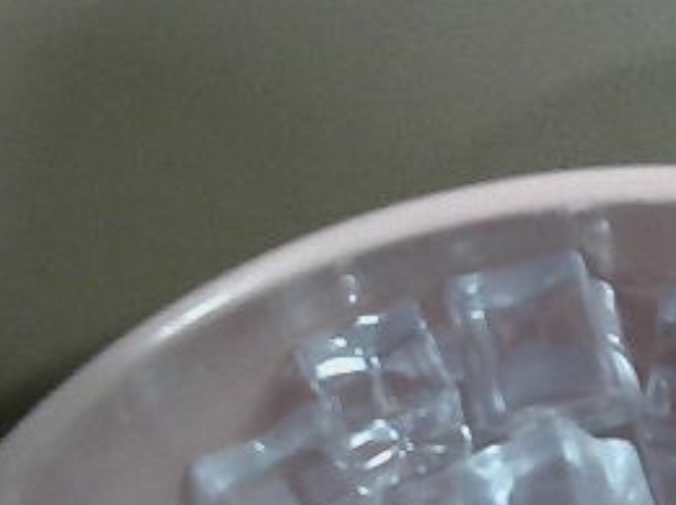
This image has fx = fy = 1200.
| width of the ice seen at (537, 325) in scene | 2.3 cm |
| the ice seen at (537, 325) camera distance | 16.7 cm |
